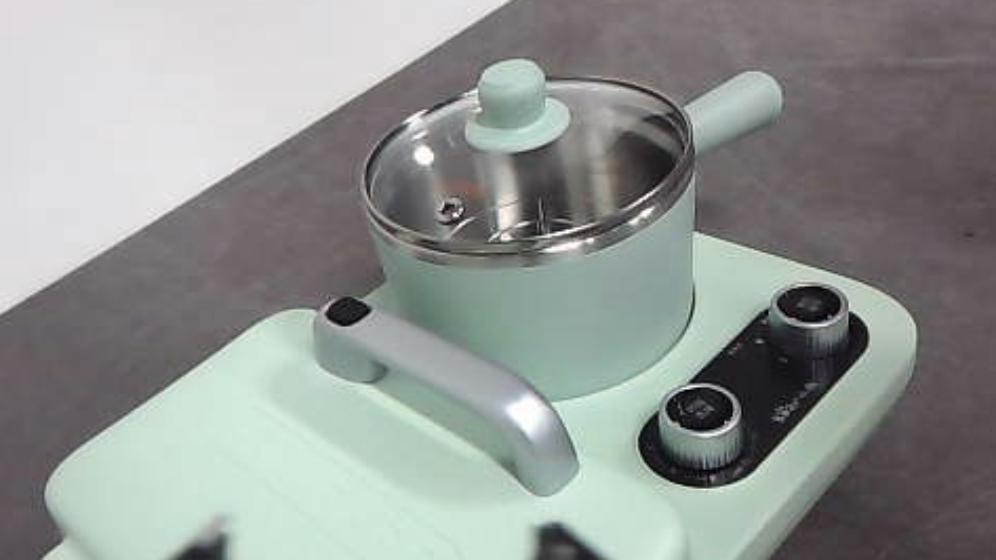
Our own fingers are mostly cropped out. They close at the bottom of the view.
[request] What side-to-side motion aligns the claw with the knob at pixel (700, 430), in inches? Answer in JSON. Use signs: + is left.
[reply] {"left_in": -5.1}
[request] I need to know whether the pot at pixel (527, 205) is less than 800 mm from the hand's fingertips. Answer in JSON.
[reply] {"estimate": true}
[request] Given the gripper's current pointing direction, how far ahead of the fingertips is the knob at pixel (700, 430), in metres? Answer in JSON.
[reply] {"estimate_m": 0.250}
